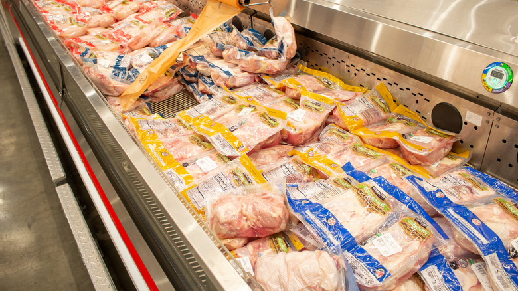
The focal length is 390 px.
the chicken wing package at column 240, row 130 depth (from camera): 1.4 meters.
range to the chicken thigh package at column 248, row 212: 1.0 meters.
distance from the chicken wing package at column 240, row 130 to pixel column 424, row 86: 0.6 meters.
Euclidean distance the chicken thigh package at column 248, row 212 to the white sticker label at column 387, row 245: 0.4 meters.
lens-to-white sticker label at column 387, row 245 distance: 0.9 meters.
pixel column 499, row 144-to-pixel column 244, row 60 depth gap: 0.5 meters.
measured depth of pixel column 248, row 115: 1.4 meters.
